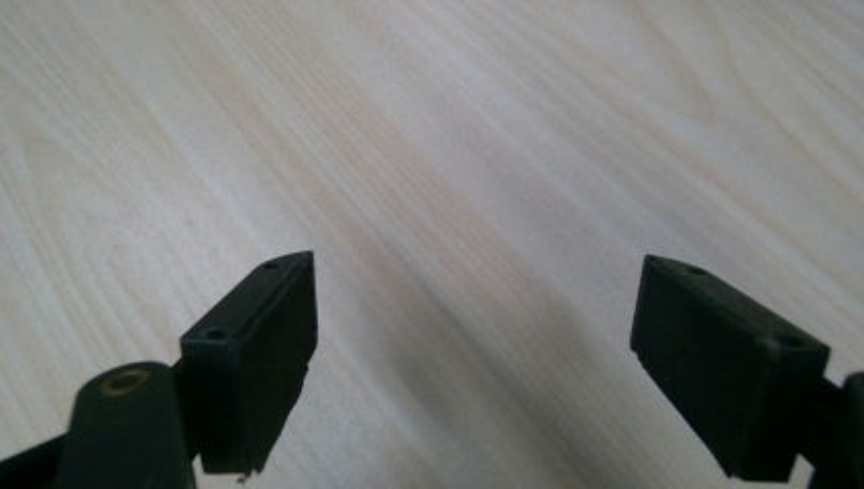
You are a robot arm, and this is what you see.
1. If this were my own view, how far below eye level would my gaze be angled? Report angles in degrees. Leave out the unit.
79
